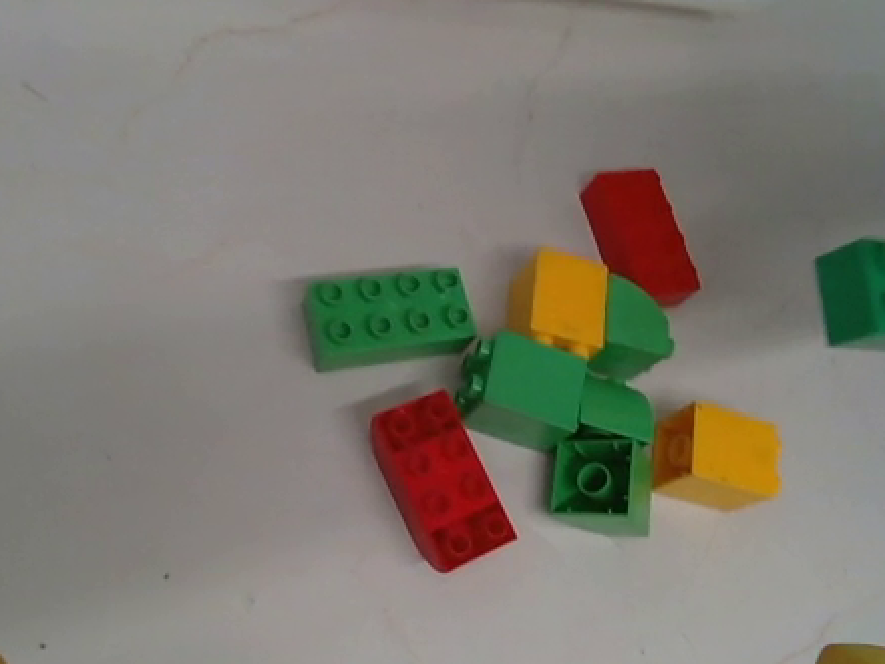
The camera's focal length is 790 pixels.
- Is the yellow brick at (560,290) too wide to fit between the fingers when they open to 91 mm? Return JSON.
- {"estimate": false}
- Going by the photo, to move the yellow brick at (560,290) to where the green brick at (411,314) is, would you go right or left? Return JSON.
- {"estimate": "left"}
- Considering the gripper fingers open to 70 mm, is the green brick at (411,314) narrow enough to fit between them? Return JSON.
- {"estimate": true}
